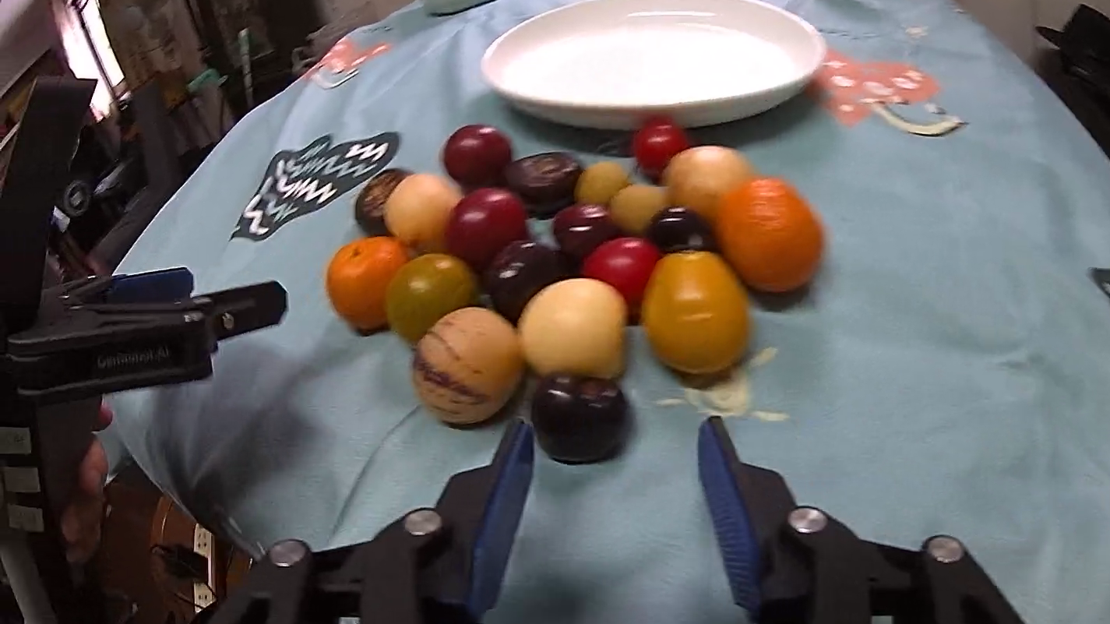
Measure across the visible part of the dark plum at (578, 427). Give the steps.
Physical size ≈ 2.8 cm
Edges: (578, 376), (578, 464)
Apparent size = 464 - 376 = 88 px
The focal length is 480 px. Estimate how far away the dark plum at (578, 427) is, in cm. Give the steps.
Depth = focal length · physical size / apparent size = 480 · 2.8 / 88 = 15.3 cm
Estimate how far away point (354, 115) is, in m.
0.37
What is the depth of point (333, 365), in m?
0.19
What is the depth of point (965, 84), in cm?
29.6
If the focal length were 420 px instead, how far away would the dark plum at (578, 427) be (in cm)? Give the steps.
Depth = focal length · physical size / apparent size = 420 · 2.8 / 88 = 13.4 cm
